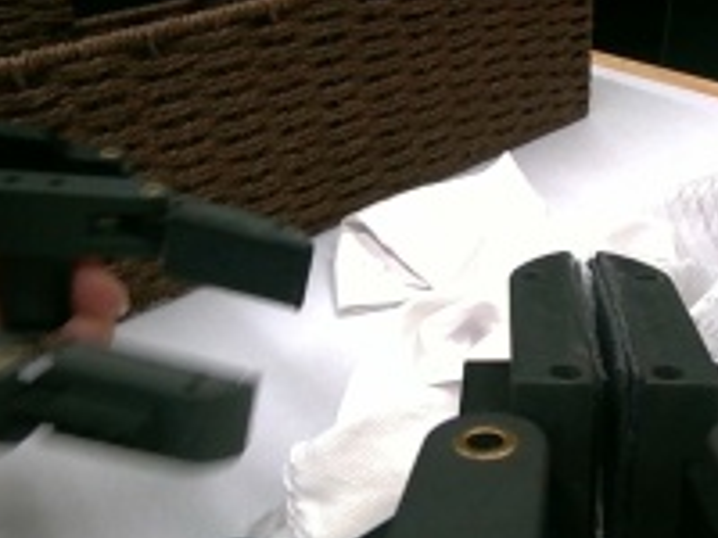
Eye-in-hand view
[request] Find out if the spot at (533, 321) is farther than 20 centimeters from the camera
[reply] No
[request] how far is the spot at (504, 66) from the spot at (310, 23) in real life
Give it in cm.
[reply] Approx. 12.7 centimeters
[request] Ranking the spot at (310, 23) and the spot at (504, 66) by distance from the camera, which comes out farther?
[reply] The spot at (504, 66)
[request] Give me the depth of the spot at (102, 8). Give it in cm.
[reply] Approx. 58.1 centimeters
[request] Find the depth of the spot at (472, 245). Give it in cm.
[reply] Approx. 38.6 centimeters
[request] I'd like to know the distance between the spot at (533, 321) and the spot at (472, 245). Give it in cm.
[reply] Approx. 29.8 centimeters
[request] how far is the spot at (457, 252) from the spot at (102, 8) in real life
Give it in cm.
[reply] Approx. 34.1 centimeters
